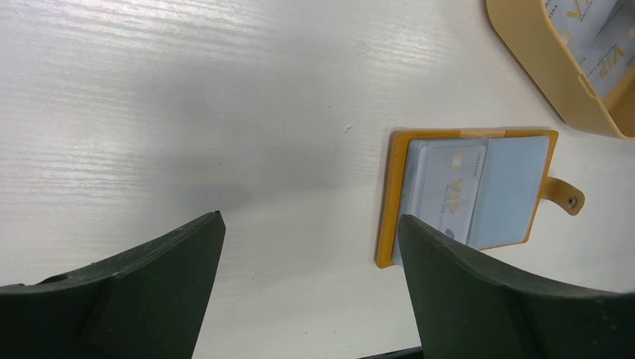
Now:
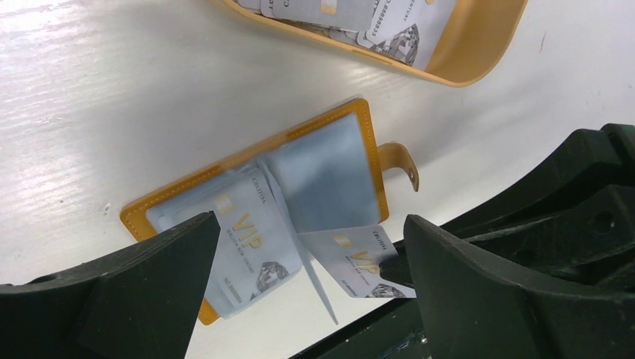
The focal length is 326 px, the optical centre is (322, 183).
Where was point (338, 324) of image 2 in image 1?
hidden
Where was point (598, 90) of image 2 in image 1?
out of view
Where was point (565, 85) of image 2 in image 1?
out of view
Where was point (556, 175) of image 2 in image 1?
moved
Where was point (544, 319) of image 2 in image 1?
on the gripper
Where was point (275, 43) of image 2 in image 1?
[502, 59]
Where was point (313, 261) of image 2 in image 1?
hidden
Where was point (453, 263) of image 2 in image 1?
on the gripper
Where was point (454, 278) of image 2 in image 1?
on the gripper
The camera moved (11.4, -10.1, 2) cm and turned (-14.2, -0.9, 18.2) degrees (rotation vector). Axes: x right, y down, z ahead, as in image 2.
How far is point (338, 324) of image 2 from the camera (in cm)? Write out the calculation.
Same point in image 1: hidden, so can't triangulate
Depth ≈ 30.3 cm
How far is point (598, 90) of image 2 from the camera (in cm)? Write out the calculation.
Same point in image 1: out of view, so can't triangulate
Depth ≈ 34.8 cm
